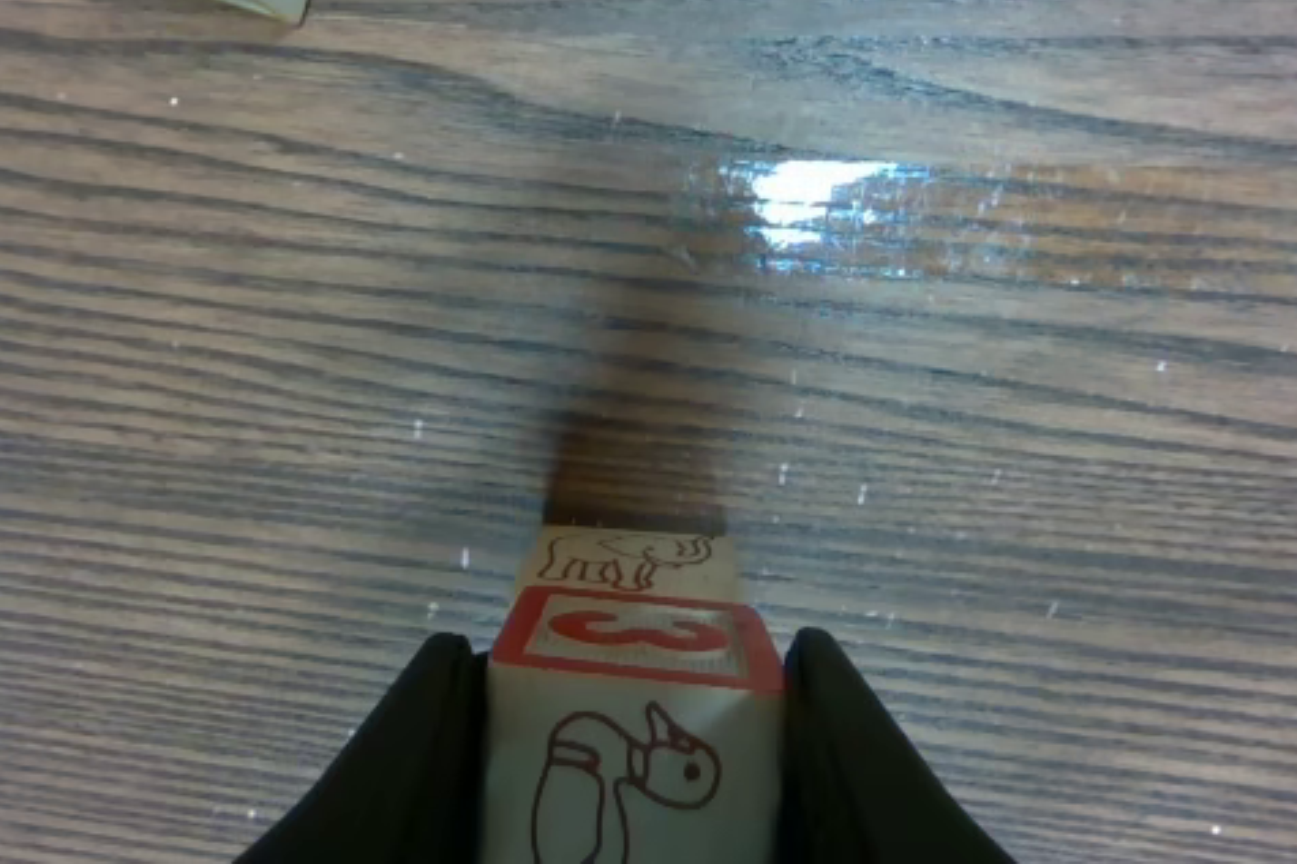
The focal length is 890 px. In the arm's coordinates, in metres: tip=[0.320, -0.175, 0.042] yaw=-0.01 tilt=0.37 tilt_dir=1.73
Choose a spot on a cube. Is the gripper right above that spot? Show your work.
Cube: pixel (636, 677)
Spot straight below the gripper: (596, 688)
Error right in the image ≈ 0.005 m
Error up in the image ≈ 0.007 m
Image right, in the arm's axes = (cos(yaw), sin(yaw)) = (cos(-0.01), sin(-0.01)) = (1.000, -0.010)
Image up, in the arm's axes = (-sin(yaw), cos(yaw)) = (0.010, 1.000)
Move = error right · image right + error up · image up = 0.005 · (1.000, -0.010) + 0.007 · (0.010, 1.000) = (0.005, 0.007) m
New position = tip + move = (0.320, -0.175) + (0.005, 0.007) = (0.325, -0.168) m
Length of the move = √(0.005² + 0.007²) = 0.009 m
Lined up (within 0.02 m)? 0.009 < 0.02, so yes
